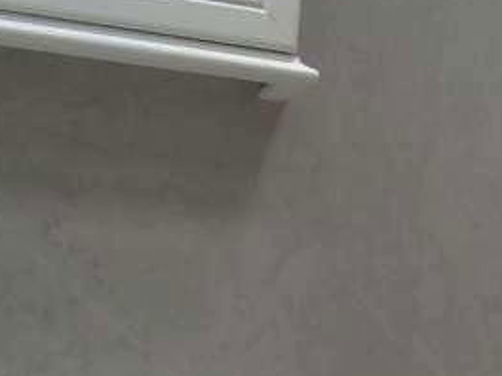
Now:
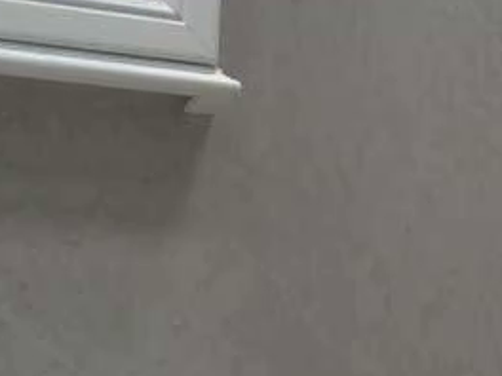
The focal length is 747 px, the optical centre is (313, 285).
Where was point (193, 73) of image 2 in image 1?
[270, 60]
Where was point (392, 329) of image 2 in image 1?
[454, 322]
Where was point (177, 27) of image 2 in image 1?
[257, 14]
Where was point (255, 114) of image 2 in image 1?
[328, 103]
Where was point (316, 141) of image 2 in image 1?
[387, 131]
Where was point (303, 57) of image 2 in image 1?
[377, 47]
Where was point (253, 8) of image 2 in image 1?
out of view
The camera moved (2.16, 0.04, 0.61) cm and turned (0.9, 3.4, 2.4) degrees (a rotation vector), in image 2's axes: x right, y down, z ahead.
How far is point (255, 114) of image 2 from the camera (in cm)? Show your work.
Same point in image 1: (328, 103)
Lens distortion: small
Corrected for the turn = (328, 103) rotated by (-0.9, -3.4, -2.4) degrees = (276, 116)
Parallax in x = 276 − 255 = 21 px
Pixels from centre = 276 − 313 = -37 px
Depth = (focal length × move right − pixels from centre × move ahead) ÷ parallax = (747 × 2.16 − (-37) × 0.61) ÷ 21 = (1613.52 − (-22.57)) ÷ 21 = 1636.09 ÷ 21 = 77.9 cm
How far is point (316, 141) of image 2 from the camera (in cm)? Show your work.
Same point in image 1: (387, 131)
Lens distortion: small
Corrected for the turn = (387, 131) rotated by (-0.9, -3.4, -2.4) degrees = (336, 142)
Parallax in x = 336 − 316 = 20 px
Pixels from centre = 336 − 313 = 23 px
Depth = (focal length × move right − pixels from centre × move ahead) ÷ parallax = (747 × 2.16 − 23 × 0.61) ÷ 20 = (1613.52 − 14.03) ÷ 20 = 1599.49 ÷ 20 = 80.0 cm
